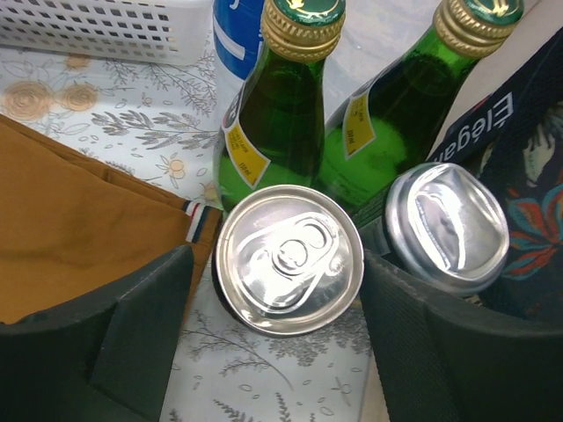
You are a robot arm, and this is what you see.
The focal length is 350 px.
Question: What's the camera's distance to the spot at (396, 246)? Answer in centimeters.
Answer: 13.3 cm

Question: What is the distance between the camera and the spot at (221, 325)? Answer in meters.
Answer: 0.249 m

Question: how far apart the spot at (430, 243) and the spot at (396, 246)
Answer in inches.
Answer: 0.5 in

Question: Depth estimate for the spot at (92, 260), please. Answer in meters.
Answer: 0.221 m

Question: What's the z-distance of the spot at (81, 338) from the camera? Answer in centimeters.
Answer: 6.9 cm

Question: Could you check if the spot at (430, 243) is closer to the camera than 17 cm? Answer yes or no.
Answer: Yes

